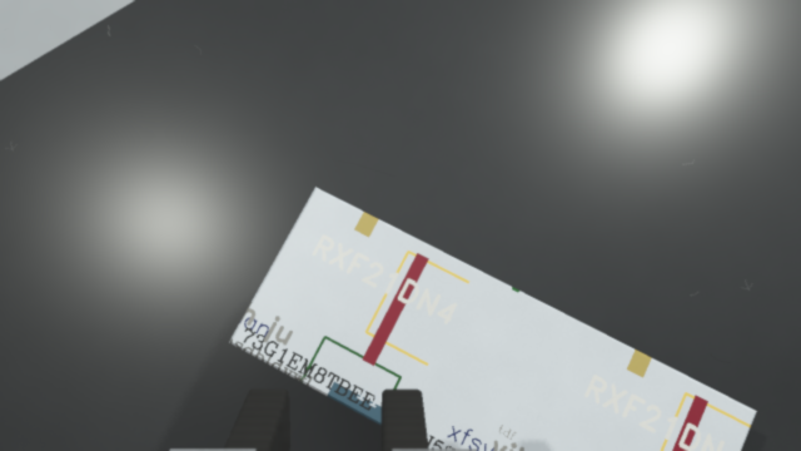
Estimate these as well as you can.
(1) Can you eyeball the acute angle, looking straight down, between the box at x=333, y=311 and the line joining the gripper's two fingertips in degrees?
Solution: About 27 degrees.
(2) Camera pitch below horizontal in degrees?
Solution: About 79 degrees.
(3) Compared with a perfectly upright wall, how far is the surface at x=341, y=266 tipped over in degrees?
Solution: About 90 degrees.
